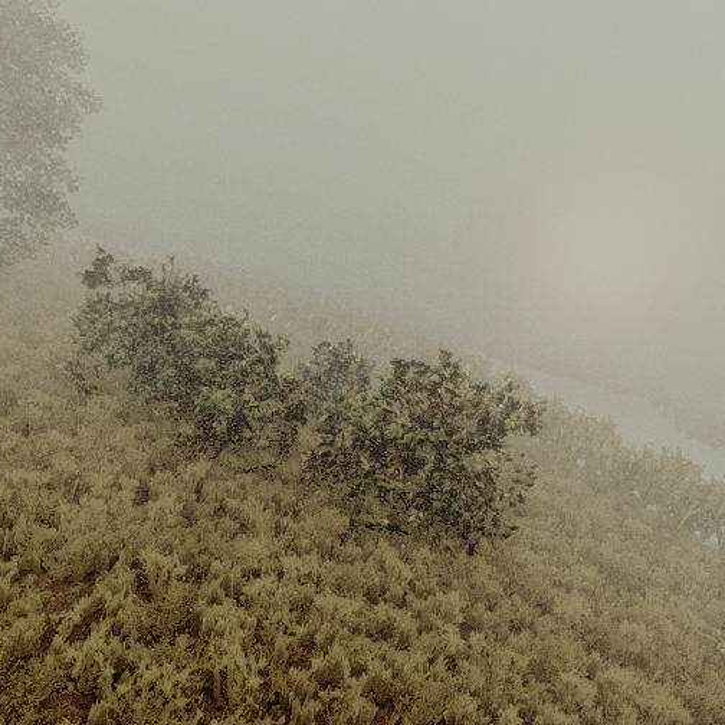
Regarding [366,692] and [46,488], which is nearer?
[366,692]

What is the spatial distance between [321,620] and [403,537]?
97.1 inches

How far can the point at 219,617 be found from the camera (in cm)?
560

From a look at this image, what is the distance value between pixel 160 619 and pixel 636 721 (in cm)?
625

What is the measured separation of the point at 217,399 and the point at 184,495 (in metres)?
1.93

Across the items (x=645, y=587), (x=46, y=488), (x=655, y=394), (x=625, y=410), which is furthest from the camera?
(x=655, y=394)

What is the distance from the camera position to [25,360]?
448 inches

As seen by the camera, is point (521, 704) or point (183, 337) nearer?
point (521, 704)

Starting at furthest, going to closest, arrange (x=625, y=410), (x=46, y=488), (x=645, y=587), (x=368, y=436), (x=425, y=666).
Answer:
(x=625, y=410), (x=645, y=587), (x=368, y=436), (x=46, y=488), (x=425, y=666)

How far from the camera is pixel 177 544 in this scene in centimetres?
634

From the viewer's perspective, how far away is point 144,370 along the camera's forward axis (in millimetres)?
10422

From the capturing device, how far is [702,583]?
1041 cm

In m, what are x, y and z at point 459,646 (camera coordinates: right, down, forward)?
(1.29, 3.77, 6.19)

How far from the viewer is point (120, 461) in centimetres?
812

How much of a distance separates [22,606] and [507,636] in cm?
661

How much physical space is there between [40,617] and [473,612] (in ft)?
19.0

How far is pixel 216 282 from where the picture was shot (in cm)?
3103

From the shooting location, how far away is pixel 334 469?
34.5 feet

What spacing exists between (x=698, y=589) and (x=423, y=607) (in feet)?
22.9

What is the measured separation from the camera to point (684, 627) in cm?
830

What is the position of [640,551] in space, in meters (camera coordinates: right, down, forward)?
(6.57, 4.46, 11.02)
